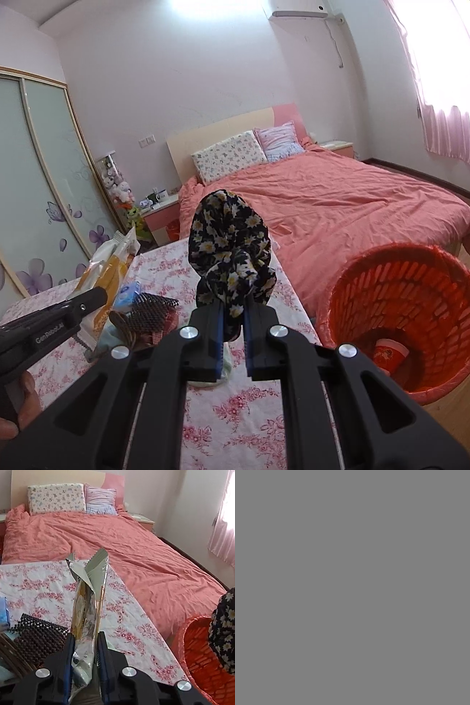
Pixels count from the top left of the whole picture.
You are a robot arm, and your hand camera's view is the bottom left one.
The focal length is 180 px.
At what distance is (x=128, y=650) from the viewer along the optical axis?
30.3 centimetres

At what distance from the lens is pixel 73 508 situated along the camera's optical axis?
1909mm

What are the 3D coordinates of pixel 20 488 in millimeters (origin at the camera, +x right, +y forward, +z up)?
(-1065, 1641, 1178)

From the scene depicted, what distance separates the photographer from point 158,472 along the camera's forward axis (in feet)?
8.179

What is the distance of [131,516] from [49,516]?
1.232 m

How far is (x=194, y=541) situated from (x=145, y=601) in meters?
2.382

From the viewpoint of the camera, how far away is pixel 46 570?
0.441 m

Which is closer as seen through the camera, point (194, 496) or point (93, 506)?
point (93, 506)

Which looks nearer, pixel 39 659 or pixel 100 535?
pixel 39 659

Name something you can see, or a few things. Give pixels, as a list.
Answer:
- tall silver-and-yellow foil snack wrapper [88,608]

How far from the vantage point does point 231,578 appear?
226.6 cm

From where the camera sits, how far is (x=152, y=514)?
295.1 cm

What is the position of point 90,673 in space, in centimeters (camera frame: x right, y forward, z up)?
(-1.3, 9.0, -4.7)

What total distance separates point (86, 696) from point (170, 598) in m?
0.883

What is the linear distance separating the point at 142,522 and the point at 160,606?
1.915 metres

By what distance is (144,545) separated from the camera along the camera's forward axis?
1.529 meters

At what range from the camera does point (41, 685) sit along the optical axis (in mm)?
65

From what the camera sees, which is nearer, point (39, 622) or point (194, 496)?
point (39, 622)
